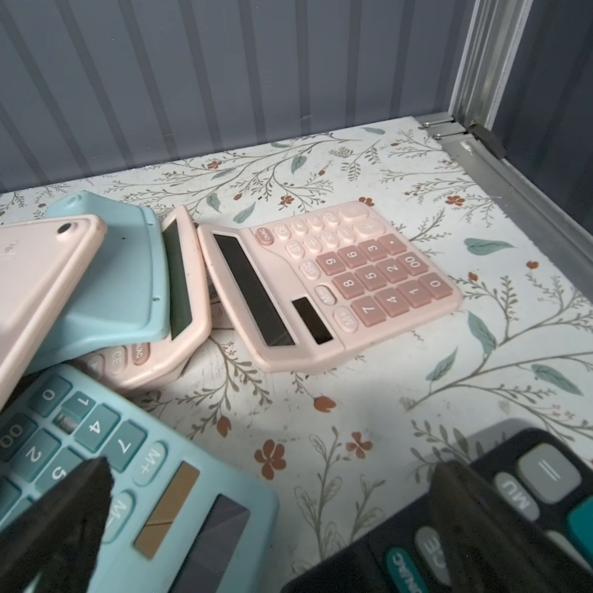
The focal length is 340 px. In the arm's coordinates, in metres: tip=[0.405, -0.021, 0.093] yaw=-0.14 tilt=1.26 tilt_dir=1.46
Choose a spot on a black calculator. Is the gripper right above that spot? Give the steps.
Black calculator: pixel (566, 510)
Going straight down, the gripper lands at: (295, 545)
Offset right in the picture: about 0.112 m
Offset up in the picture: about 0.007 m
Picture right, in the arm's axes = (cos(yaw), sin(yaw)) = (cos(-0.14), sin(-0.14)) = (0.990, -0.140)
Picture up, in the arm's axes = (-sin(yaw), cos(yaw)) = (0.140, 0.990)
Move = offset right * picture right + offset up * picture up = 0.112 * (0.990, -0.140) + 0.007 * (0.140, 0.990) = (0.112, -0.009) m
New position = tip + move = (0.405, -0.021) + (0.112, -0.009) = (0.517, -0.030) m
Length of the move = sqrt(0.112^2 + (-0.009)^2) = 0.112 m
Lined up (within 0.02 m)? 0.112 >= 0.02, so no
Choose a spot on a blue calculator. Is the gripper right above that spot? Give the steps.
Blue calculator: pixel (171, 510)
Going straight down, the gripper lands at: (295, 545)
Offset right in the picture: about -0.050 m
Offset up in the picture: about 0.007 m
Picture right, in the arm's axes = (cos(yaw), sin(yaw)) = (cos(-0.14), sin(-0.14)) = (0.990, -0.140)
Picture up, in the arm's axes = (-sin(yaw), cos(yaw)) = (0.140, 0.990)
Move = offset right * picture right + offset up * picture up = -0.050 * (0.990, -0.140) + 0.007 * (0.140, 0.990) = (-0.049, 0.014) m
New position = tip + move = (0.405, -0.021) + (-0.049, 0.014) = (0.356, -0.007) m
Length of the move = sqrt((-0.049)^2 + 0.014^2) = 0.051 m
Lined up (within 0.02 m)? 0.051 >= 0.02, so no
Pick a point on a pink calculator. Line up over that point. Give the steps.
Pink calculator: pixel (340, 280)
Going straight down, the gripper lands at: (295, 545)
Offset right in the picture: about 0.035 m
Offset up in the picture: about 0.125 m
Picture right, in the arm's axes = (cos(yaw), sin(yaw)) = (cos(-0.14), sin(-0.14)) = (0.990, -0.140)
Picture up, in the arm's axes = (-sin(yaw), cos(yaw)) = (0.140, 0.990)
Move = offset right * picture right + offset up * picture up = 0.035 * (0.990, -0.140) + 0.125 * (0.140, 0.990) = (0.052, 0.119) m
New position = tip + move = (0.405, -0.021) + (0.052, 0.119) = (0.457, 0.098) m
Length of the move = sqrt(0.052^2 + 0.119^2) = 0.130 m
Lined up already (within 0.02 m)? 0.130 >= 0.02, so no
